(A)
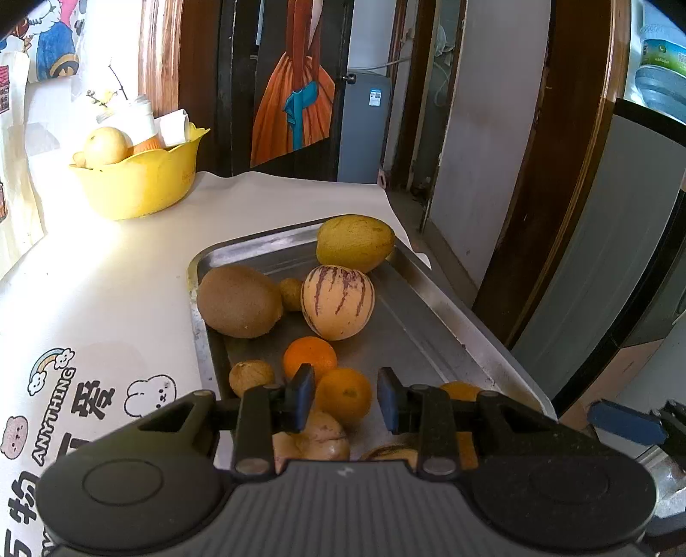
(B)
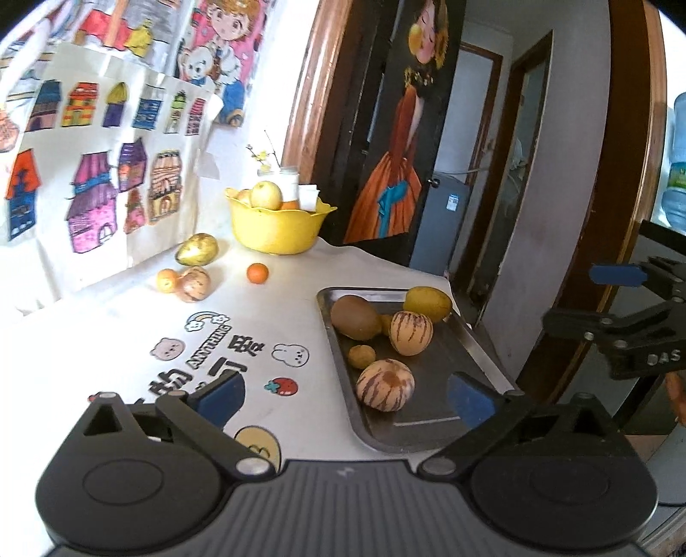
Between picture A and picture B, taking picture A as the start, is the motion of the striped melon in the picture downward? yes
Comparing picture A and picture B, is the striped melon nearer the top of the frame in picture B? no
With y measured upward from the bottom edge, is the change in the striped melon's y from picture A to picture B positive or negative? negative
